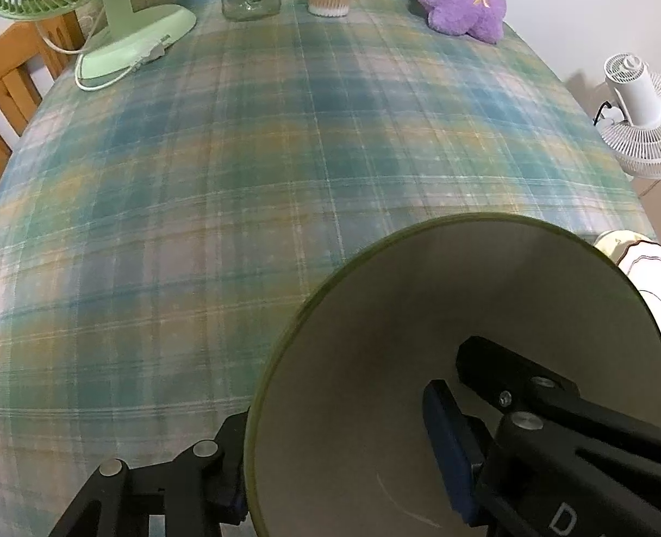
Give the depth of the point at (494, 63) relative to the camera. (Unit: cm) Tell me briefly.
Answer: The estimated depth of the point at (494, 63) from the camera is 33.0 centimeters.
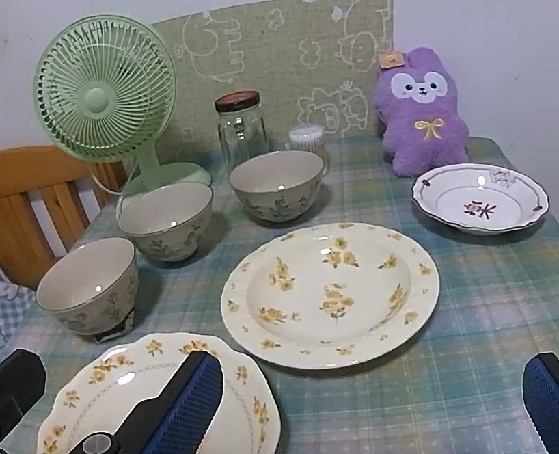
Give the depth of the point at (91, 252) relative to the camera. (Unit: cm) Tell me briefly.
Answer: The estimated depth of the point at (91, 252) from the camera is 46.9 centimeters.
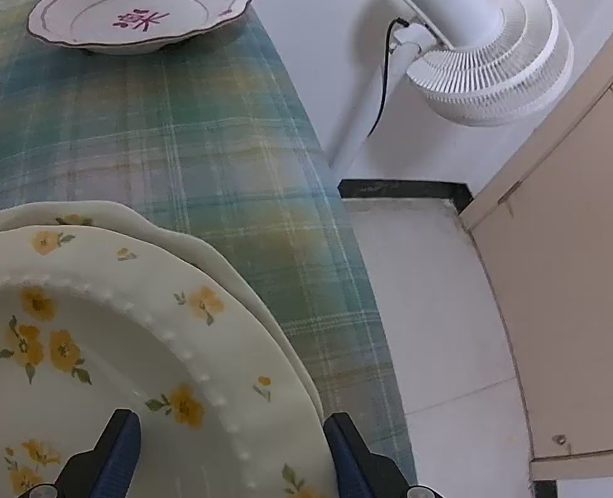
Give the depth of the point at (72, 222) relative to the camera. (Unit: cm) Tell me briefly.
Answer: The estimated depth of the point at (72, 222) from the camera is 13.0 centimeters.
